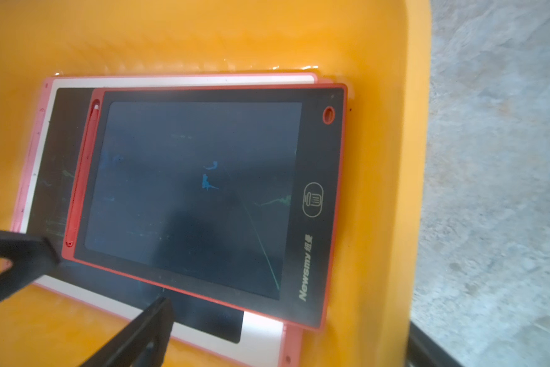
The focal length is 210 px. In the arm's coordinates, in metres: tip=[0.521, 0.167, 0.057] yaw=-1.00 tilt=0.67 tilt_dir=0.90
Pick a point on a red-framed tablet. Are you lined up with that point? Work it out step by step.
Red-framed tablet: pixel (206, 185)
Going straight down, the gripper lands at: (290, 289)
Error right in the picture ≈ -0.057 m
Error up in the picture ≈ 0.061 m
Picture right, in the arm's axes = (cos(yaw), sin(yaw)) = (cos(-1.00), sin(-1.00)) = (0.540, -0.841)
Picture up, in the arm's axes = (-sin(yaw), cos(yaw)) = (0.841, 0.540)
Move = error right × picture right + error up × picture up = -0.057 × (0.540, -0.841) + 0.061 × (0.841, 0.540) = (0.021, 0.081) m
Goal = tip + move = (0.521, 0.167) + (0.021, 0.081) = (0.542, 0.248) m
Distance to move = √(0.021² + 0.081²) = 0.084 m
Lined up (within 0.02 m)? 0.084 ≥ 0.02, so no
